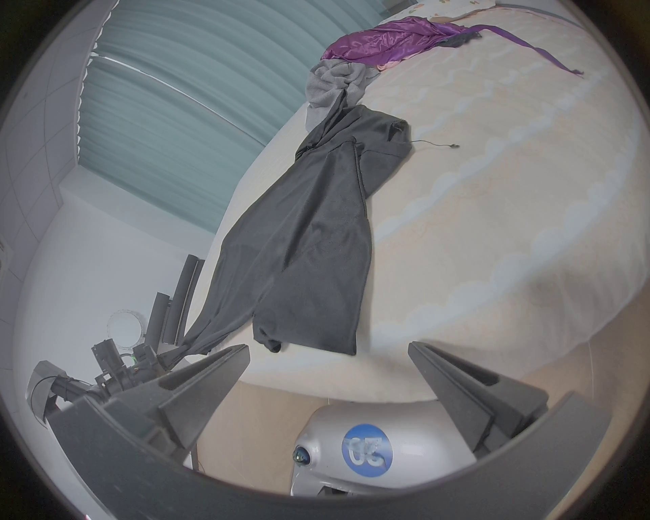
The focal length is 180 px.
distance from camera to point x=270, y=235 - 11 in
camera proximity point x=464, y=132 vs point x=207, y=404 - Point x=207, y=404
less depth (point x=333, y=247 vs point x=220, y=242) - Point x=333, y=247
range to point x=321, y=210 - 8 in
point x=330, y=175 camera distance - 9 in
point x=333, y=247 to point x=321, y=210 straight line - 3 in
